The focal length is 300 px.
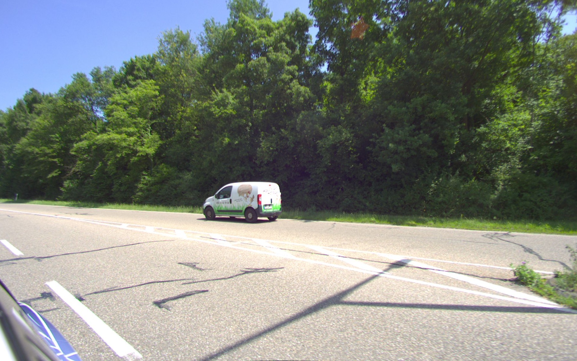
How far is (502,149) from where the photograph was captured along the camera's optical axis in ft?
52.1

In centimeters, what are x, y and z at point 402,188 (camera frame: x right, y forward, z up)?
(657, 1661, -48)

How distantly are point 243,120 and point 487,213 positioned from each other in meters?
15.2

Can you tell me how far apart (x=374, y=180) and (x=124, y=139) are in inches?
835

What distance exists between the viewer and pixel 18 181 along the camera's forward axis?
164 feet

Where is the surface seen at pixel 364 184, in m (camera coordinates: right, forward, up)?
(5.20, 19.45, -0.34)

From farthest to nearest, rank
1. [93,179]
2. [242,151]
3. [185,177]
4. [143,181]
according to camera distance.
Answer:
[93,179] → [143,181] → [185,177] → [242,151]

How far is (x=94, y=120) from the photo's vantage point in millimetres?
41547

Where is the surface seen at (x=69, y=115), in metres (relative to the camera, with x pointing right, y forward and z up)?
(-29.44, 41.14, 8.55)

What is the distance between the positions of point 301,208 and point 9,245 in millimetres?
9167

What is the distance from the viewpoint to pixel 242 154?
67.9 ft

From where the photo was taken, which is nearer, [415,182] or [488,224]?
[488,224]

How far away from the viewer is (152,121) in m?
32.6

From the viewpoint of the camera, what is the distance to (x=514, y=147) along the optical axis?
14.8m

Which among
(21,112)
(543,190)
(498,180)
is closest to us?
(543,190)

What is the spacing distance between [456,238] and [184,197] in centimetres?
2119

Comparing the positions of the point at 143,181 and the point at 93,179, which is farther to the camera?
the point at 93,179

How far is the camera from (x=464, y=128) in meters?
14.2

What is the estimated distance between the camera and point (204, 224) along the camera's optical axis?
40.9 ft

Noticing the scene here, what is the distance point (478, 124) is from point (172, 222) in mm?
18141

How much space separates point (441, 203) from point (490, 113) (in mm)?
7297

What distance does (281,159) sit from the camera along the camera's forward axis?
771 inches

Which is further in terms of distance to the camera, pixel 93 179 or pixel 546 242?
pixel 93 179
